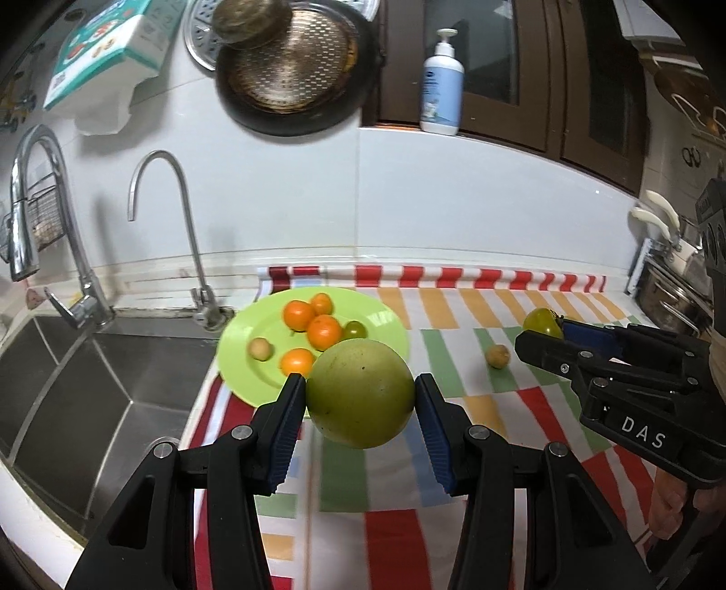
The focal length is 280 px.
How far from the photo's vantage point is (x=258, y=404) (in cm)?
23.2

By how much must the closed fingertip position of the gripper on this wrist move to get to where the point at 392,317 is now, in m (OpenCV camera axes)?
(0.042, -0.024, 0.220)

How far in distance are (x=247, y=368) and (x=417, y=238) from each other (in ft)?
1.036

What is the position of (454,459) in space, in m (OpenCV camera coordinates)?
(0.027, 0.043, 0.067)

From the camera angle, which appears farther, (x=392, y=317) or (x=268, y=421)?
(x=392, y=317)

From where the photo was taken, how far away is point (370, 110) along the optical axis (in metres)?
0.367

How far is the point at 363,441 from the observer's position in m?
0.102

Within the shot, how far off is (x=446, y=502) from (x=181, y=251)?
1.703 ft

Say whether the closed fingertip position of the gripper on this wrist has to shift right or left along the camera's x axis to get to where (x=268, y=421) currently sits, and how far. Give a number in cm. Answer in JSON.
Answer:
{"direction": "left", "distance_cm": 2.9}

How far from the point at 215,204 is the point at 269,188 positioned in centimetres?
9.4

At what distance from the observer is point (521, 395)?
264 millimetres

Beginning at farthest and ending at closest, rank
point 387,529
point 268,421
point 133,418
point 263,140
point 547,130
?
point 547,130, point 263,140, point 133,418, point 387,529, point 268,421

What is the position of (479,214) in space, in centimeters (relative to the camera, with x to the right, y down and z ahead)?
(19.6, -15.4, 40.8)

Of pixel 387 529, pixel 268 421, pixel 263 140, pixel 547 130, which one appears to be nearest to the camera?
pixel 268 421

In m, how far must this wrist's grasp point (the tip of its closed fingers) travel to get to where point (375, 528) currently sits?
0.130

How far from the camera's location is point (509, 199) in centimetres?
39.2

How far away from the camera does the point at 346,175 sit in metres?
0.369

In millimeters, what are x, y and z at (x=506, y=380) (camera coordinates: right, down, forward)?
(170, 83, 284)

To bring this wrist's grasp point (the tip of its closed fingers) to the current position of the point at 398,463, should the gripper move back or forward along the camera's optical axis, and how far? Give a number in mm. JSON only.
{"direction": "forward", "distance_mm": 77}

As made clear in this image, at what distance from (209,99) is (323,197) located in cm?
24.5

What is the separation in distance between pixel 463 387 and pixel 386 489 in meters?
0.141

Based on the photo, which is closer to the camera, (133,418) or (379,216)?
(133,418)

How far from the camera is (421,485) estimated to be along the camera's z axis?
0.188 m

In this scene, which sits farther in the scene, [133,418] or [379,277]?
[379,277]

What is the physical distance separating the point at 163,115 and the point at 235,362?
0.400 m

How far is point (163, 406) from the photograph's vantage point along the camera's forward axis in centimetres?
25.2

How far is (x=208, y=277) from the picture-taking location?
1.407 ft
